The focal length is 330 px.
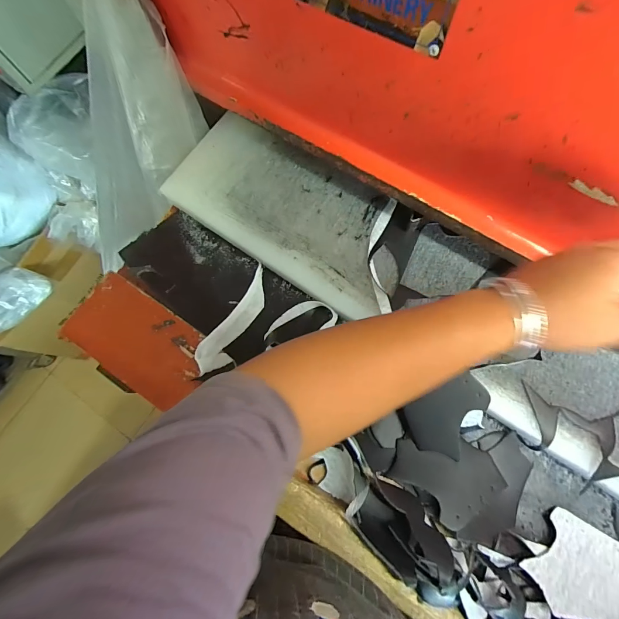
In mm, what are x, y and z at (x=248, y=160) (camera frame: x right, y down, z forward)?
(-92, -224, 489)

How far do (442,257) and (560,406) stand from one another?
23.1 cm

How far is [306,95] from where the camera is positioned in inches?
15.16

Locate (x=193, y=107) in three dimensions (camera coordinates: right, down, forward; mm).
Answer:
(-174, -304, 490)

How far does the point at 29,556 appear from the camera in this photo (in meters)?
0.123

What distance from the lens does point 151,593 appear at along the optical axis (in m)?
0.118

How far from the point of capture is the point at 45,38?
75.7 cm

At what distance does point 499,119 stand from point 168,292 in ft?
1.399

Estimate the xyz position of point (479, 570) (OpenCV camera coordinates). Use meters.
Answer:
(0.191, 0.294, 0.366)

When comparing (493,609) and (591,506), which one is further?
(591,506)

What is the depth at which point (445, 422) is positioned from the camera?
40.0 cm

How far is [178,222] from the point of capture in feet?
1.672

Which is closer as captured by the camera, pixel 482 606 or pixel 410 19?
pixel 410 19

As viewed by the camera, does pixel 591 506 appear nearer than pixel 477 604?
No

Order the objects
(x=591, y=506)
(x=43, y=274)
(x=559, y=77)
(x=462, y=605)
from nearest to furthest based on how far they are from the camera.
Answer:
(x=559, y=77)
(x=462, y=605)
(x=591, y=506)
(x=43, y=274)

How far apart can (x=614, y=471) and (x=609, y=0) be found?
1.458 feet

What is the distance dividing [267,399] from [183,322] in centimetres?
29.9

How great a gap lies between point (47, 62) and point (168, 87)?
0.611m

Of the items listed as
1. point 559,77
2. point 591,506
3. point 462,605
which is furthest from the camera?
point 591,506

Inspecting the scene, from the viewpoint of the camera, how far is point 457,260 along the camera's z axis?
1.466 feet

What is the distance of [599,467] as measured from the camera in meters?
0.374

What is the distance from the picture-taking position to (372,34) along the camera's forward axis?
285 millimetres

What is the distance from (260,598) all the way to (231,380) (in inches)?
4.98
